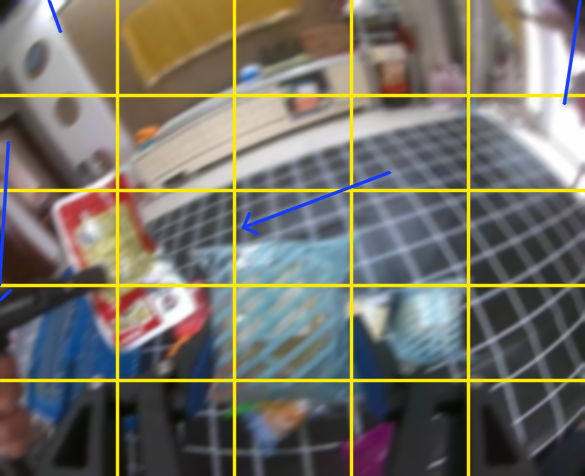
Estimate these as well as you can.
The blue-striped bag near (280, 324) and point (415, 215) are 11.3 inches apart.
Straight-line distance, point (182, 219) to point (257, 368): 19.0 inches.
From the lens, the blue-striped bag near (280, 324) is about 3.7 inches away.
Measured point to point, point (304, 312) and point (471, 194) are 13.6 inches apart.
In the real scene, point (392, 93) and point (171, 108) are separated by 63.4 inches, point to point.
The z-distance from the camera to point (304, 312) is 3.7 inches.
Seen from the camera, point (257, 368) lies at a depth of 3.5 inches.
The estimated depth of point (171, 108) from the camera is 62.9 inches.
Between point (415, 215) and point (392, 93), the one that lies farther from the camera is point (392, 93).
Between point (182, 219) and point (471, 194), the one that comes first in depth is point (471, 194).
